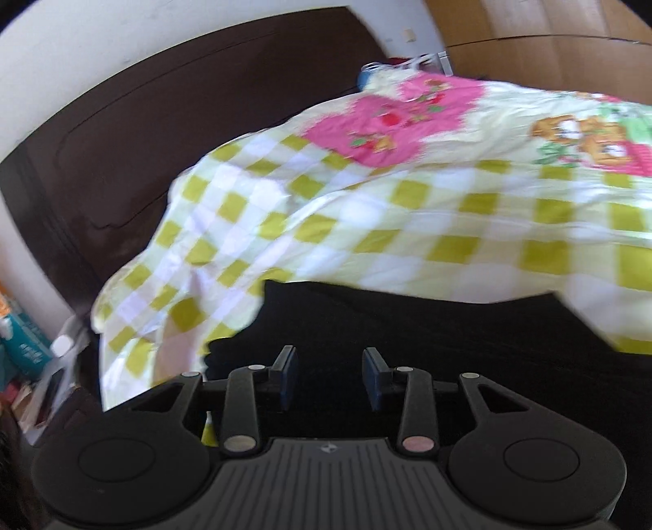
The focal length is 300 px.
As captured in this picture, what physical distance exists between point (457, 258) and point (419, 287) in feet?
0.189

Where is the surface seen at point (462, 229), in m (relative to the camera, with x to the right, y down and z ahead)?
(0.165, -0.067, 0.343)

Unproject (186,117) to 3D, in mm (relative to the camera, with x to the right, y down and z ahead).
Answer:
(-398, -468, 691)

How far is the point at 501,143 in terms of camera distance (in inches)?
19.36

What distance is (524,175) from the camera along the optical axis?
37.4cm

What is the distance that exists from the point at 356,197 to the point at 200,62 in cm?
72.0

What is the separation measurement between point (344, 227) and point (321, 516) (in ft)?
1.395

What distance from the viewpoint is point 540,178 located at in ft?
1.161

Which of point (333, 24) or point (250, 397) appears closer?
point (250, 397)

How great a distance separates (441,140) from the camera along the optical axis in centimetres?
57.8

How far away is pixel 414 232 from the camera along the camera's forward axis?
14.71 inches

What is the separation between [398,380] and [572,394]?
15.3cm

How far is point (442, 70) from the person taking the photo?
1.251 metres

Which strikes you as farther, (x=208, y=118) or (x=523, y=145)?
(x=208, y=118)

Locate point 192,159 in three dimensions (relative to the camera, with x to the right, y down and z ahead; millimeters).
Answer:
(-373, -342, 726)

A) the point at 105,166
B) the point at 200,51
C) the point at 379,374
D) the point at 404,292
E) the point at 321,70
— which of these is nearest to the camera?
the point at 379,374

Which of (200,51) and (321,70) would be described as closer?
(200,51)

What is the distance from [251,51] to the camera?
768 mm

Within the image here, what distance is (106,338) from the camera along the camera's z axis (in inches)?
16.87

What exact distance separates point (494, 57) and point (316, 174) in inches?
76.63

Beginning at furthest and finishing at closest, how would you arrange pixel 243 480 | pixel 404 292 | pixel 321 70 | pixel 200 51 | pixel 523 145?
pixel 321 70, pixel 200 51, pixel 523 145, pixel 404 292, pixel 243 480

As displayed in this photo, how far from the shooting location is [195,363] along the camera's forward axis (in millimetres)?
355

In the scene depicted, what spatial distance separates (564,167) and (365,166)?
1.293 ft
